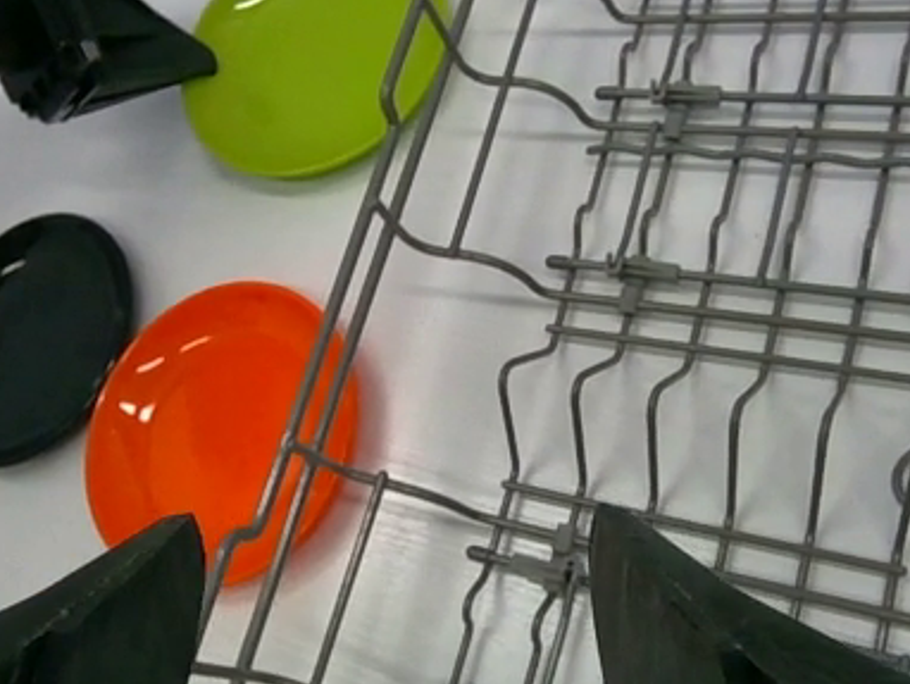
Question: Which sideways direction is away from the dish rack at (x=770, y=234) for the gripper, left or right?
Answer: Left.

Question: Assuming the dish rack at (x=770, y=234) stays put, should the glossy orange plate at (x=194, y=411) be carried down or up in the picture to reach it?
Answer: Up.

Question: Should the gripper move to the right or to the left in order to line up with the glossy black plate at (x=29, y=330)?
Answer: Left.

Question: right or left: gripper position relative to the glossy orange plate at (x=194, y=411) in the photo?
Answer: Right.

